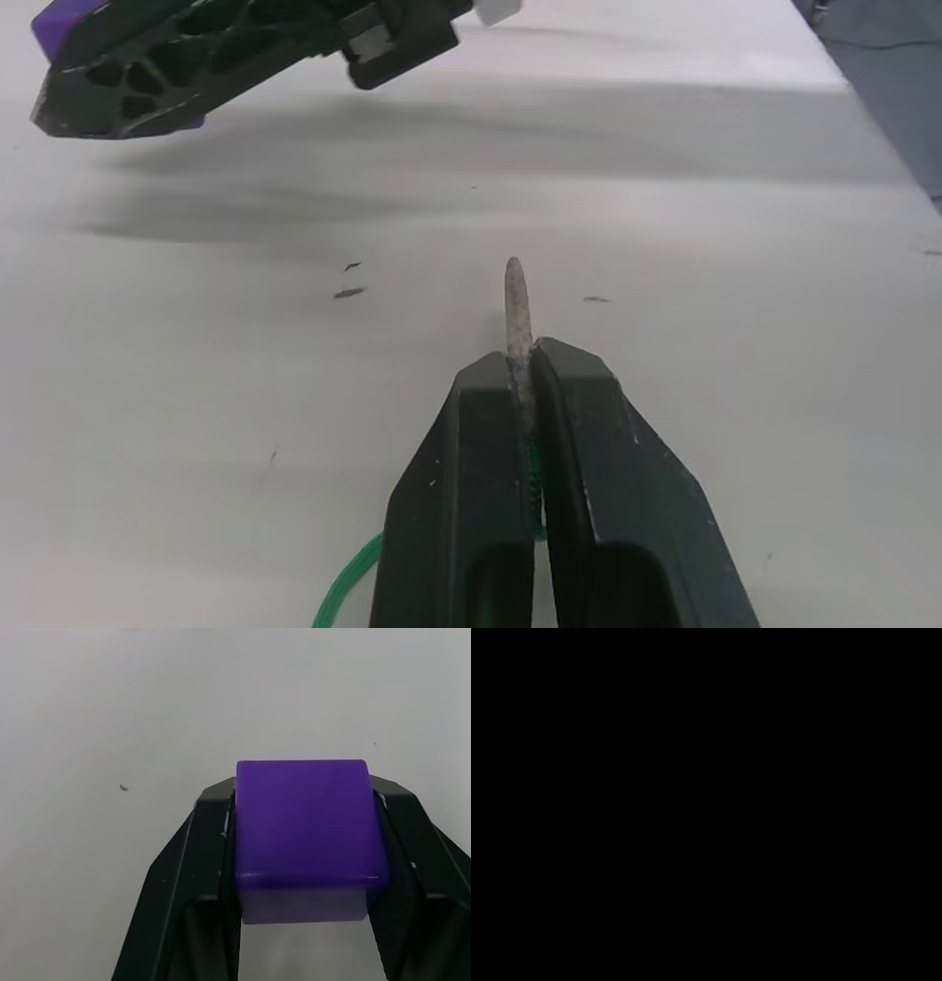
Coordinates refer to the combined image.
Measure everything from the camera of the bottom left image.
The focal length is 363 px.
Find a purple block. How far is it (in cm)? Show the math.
Position in the image: (303, 832)
Edges: (237, 843), (382, 839)
Span in pixels = sqrt((382 - 237)**2 + (843 - 839)**2) = 145 px
Actual span ~ 2.7 cm
Depth = focal length * actual span / span in pixels = 363 * 2.7 / 145 = 6.8 cm
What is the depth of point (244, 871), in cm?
6.4
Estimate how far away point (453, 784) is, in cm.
13.2
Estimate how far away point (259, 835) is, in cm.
6.7
